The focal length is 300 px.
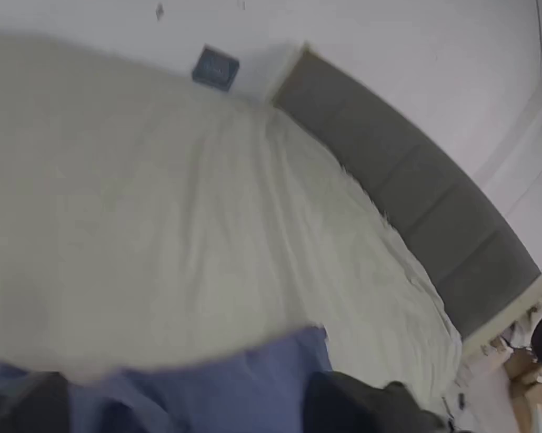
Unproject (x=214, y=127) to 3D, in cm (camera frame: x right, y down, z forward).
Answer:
(-12.3, -20.7, 66.8)

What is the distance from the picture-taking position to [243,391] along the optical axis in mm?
250

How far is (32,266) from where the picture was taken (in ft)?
0.663

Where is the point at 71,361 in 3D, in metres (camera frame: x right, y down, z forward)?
(-0.150, 0.114, 0.177)

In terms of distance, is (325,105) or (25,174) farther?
(325,105)

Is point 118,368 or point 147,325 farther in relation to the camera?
point 147,325

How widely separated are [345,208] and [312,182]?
0.354 feet

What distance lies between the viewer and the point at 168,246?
329 millimetres

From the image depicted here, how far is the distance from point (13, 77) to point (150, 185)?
14.73 inches

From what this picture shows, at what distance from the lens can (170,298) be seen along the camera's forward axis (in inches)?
11.12

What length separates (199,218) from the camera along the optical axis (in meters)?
0.400

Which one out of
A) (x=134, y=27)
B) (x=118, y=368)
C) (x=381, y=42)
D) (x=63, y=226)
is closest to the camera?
(x=118, y=368)

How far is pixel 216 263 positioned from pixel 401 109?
79.52 inches

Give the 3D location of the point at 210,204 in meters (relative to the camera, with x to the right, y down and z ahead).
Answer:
(-0.089, -0.018, 0.438)

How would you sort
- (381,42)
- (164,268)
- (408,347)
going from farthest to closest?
(381,42) → (408,347) → (164,268)

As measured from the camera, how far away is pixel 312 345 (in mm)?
347

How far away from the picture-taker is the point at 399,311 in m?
0.585

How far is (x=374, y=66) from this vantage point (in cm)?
153.2

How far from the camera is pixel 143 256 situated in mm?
297

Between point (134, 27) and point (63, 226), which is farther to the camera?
point (134, 27)

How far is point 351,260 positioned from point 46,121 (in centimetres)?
60.2

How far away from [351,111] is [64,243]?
3.178ft

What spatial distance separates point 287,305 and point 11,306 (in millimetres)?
323
